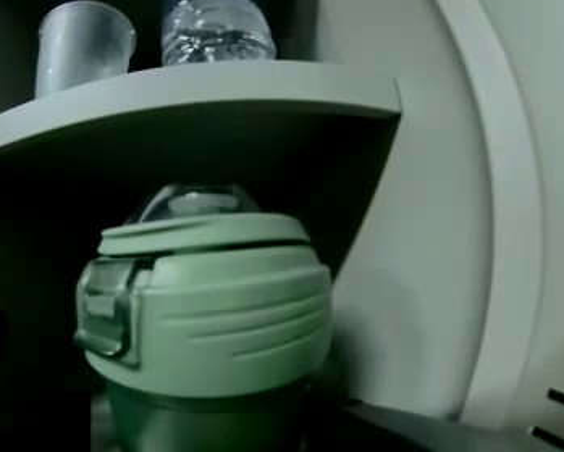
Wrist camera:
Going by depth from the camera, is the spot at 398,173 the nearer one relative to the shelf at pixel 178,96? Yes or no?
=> No
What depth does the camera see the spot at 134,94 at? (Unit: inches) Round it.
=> Around 3 in.
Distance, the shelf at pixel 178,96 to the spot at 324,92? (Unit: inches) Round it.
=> About 2 in.
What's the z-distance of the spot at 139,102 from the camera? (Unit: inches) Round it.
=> Approximately 3 in.
